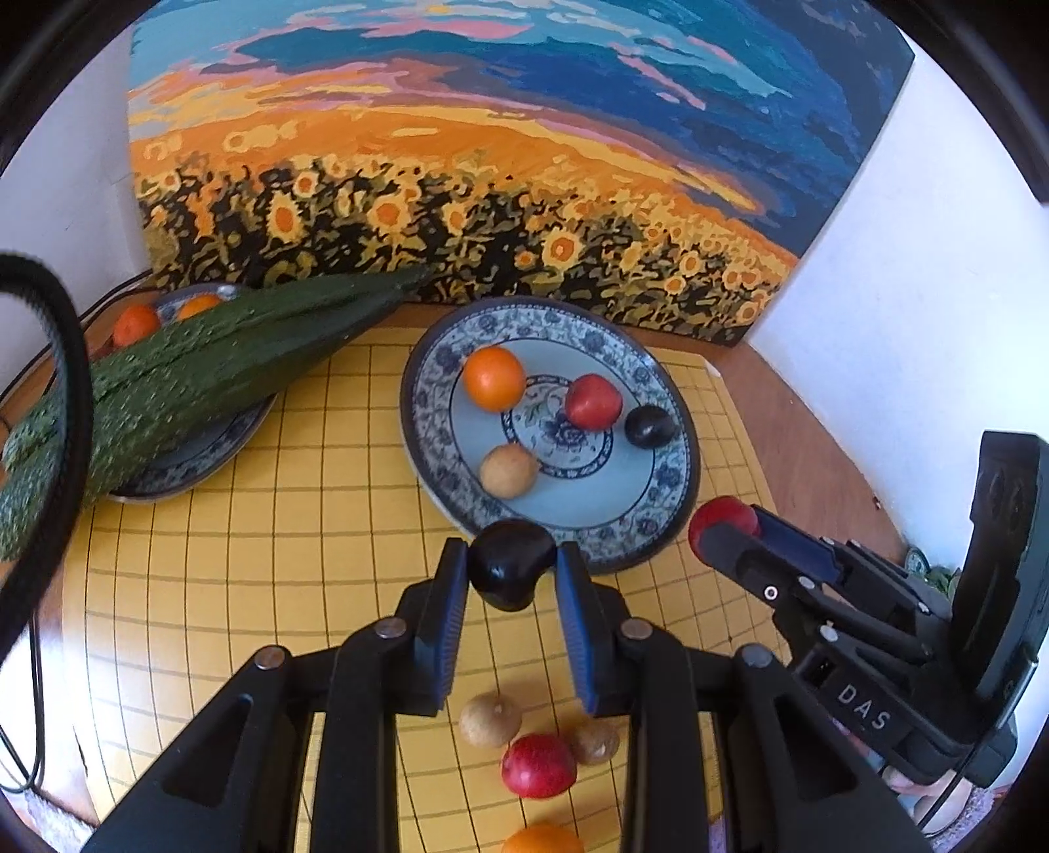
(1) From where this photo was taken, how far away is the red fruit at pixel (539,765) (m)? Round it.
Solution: Looks like 0.12 meters.
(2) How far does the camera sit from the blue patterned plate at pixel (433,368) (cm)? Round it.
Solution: The depth is 21 centimeters.
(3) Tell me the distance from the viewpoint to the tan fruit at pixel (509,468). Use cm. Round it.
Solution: About 18 centimeters from the camera.
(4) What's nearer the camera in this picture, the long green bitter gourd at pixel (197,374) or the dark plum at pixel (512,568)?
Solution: That's the dark plum.
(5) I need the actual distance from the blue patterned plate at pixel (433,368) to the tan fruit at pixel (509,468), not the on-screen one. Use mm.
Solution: It's about 74 millimeters.
